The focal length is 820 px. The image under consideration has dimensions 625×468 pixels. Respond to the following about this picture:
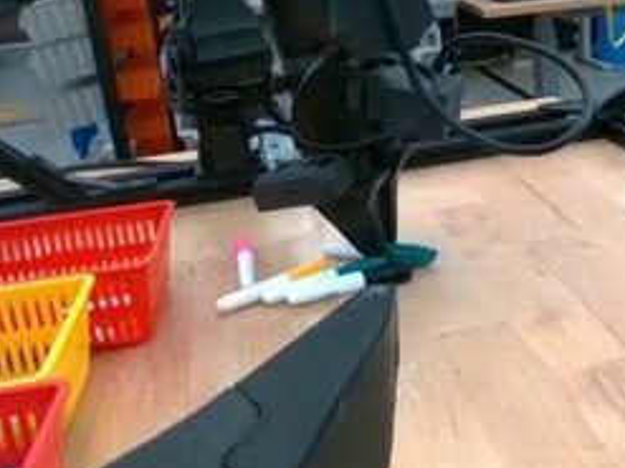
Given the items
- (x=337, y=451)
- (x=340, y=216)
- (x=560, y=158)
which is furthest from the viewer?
(x=560, y=158)

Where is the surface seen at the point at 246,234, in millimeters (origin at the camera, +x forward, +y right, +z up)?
(653, -48, 1)

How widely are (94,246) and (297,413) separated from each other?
0.536 m

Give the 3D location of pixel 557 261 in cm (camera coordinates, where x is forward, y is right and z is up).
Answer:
(52.4, 16.2, -1.9)

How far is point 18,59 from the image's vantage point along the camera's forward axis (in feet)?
17.419

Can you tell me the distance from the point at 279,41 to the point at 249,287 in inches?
6.31

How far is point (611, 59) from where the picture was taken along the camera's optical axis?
3999 mm

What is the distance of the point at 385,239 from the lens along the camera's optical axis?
1.891 feet

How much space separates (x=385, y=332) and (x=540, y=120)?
0.733m

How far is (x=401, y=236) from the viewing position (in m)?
0.599

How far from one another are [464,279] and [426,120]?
10.5 cm

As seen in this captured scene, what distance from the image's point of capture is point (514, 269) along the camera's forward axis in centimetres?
52.3

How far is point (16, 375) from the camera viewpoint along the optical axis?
48.8 cm

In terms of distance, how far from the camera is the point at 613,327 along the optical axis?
438mm

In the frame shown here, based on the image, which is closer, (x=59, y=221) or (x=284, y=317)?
(x=284, y=317)

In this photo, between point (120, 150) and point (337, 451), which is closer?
point (337, 451)

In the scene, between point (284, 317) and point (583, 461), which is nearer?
point (583, 461)

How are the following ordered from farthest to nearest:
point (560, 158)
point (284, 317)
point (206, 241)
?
point (560, 158)
point (206, 241)
point (284, 317)

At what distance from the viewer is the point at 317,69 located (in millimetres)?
504

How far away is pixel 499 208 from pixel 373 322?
1.799 ft

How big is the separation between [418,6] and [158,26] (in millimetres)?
2348

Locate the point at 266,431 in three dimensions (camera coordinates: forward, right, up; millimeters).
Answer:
(68, -3, -16)

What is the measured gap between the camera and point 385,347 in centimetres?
9.1
